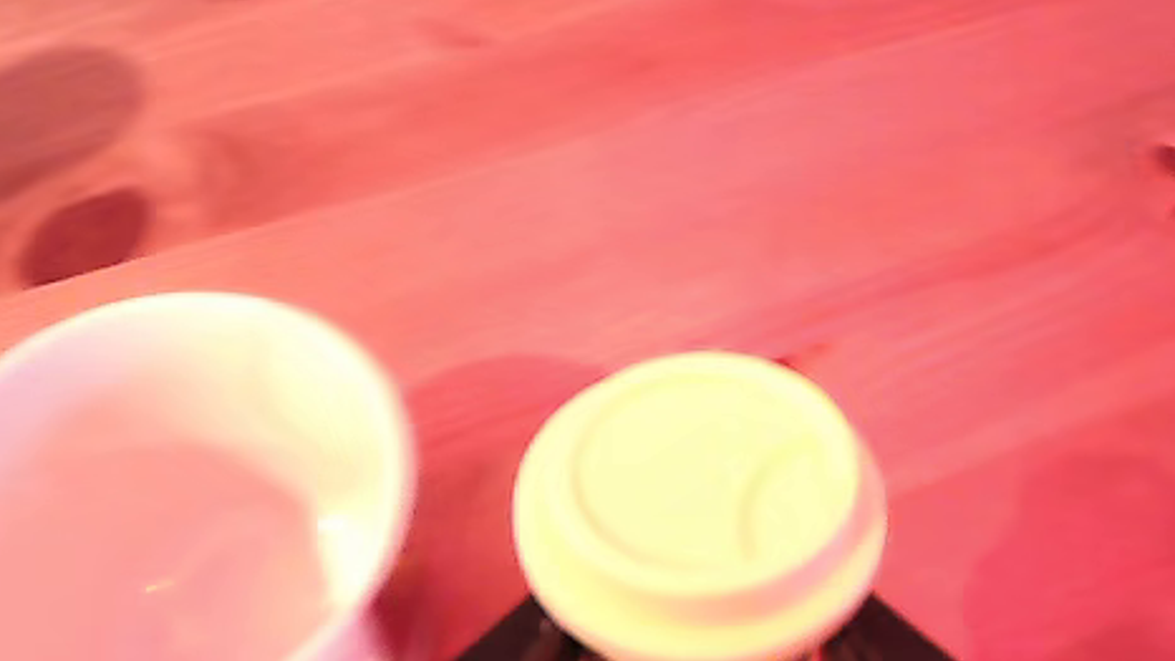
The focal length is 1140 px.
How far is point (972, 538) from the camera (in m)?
0.268
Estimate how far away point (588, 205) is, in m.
0.324
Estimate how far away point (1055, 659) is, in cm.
25.2
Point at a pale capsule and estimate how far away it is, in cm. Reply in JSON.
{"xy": [697, 523], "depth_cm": 9.5}
